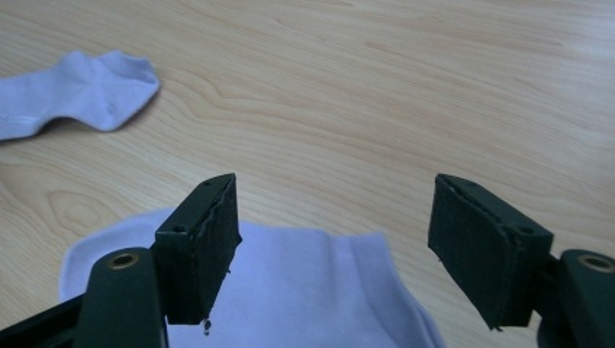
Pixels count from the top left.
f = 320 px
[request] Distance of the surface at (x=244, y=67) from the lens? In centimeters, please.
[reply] about 25.5 centimeters
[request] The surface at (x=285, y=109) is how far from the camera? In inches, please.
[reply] about 8.8 inches
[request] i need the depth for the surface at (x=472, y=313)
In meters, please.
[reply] about 0.139 meters
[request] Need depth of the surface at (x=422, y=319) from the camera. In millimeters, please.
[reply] about 126 millimeters
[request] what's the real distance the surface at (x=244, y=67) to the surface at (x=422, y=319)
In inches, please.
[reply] about 8.6 inches
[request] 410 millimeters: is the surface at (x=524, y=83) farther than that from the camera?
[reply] no
